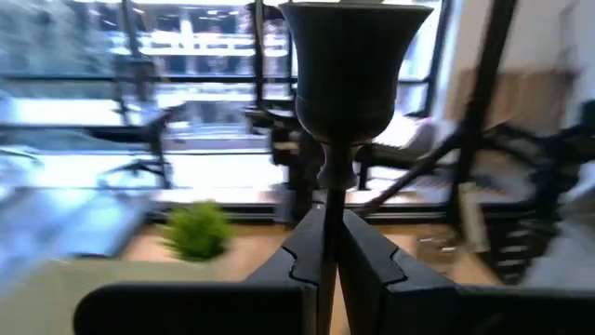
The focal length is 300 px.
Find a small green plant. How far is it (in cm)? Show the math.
Location: (197, 229)
Edge pixels: (165, 231), (230, 231)
Apparent span = 230 - 165 = 65 px
Actual span: about 9.9 cm
Distance = focal length * actual span / apparent span = 300 * 9.9 / 65 = 45.7 cm
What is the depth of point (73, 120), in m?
1.893
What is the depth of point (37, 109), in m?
2.132
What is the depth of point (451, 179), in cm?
70.3
